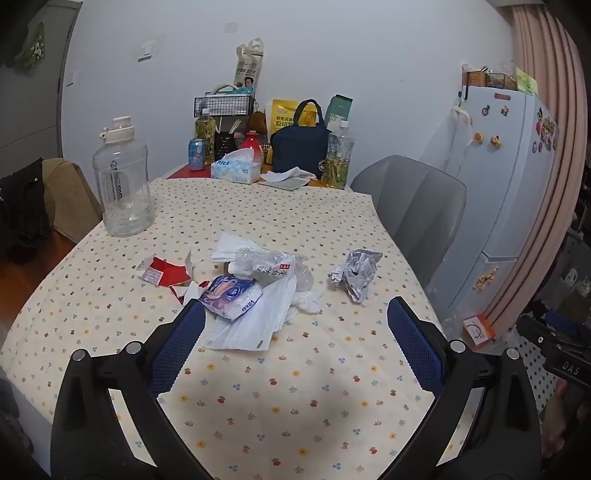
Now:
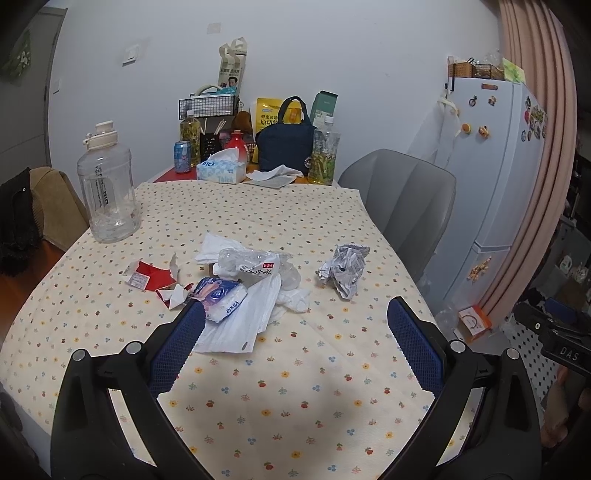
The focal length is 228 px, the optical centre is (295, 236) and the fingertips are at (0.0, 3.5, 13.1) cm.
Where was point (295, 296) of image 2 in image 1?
[308, 297]
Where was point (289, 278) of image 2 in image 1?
[303, 279]
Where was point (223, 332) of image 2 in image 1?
[237, 330]
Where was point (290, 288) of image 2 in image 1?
[303, 290]
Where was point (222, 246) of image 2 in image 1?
[238, 245]
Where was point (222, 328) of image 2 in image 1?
[237, 326]
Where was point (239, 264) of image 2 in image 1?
[256, 264]
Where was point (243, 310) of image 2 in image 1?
[258, 309]
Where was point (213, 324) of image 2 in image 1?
[227, 321]
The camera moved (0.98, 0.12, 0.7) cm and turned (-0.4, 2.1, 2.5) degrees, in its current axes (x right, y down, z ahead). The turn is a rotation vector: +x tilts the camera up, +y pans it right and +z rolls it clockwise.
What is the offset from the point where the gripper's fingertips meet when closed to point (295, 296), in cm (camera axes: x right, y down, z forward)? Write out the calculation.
In image 1: (308, 297)
Lens distortion: small
Corrected for the turn = (308, 297) rotated by (0.4, -2.1, -2.5) degrees = (302, 295)
Disparity in x = 302 − 295 = 7 px, too small to triangulate
Depth ≈ 28.5 cm
Right of the camera ≈ 0.0 cm
Down from the camera ≈ 7.7 cm
From the fingertips = (right, down, depth) − fingertips = (0.0, 7.7, 28.5) − (0.0, 3.5, 13.1) = (0.0, 4.2, 15.4) cm
Between the fingers? no
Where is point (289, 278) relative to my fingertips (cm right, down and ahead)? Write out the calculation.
In image 1: (303, 279)
Lens distortion: small
Corrected for the turn = (303, 279) rotated by (0.4, -2.1, -2.5) degrees = (296, 277)
Disparity in x = 296 − 289 = 7 px, too small to triangulate
Depth ≈ 29.2 cm
Right of the camera = (x − centre x) × depth / focal length = (289 − 295) × 29.2 / 228 = -0.8 cm
Down from the camera = (y − centre y) × depth / focal length = (278 − 236) × 29.2 / 228 = 5.4 cm
From the fingertips = (right, down, depth) − fingertips = (-0.8, 5.4, 29.2) − (0.0, 3.5, 13.1) = (-0.8, 1.9, 16.1) cm
Between the fingers? no
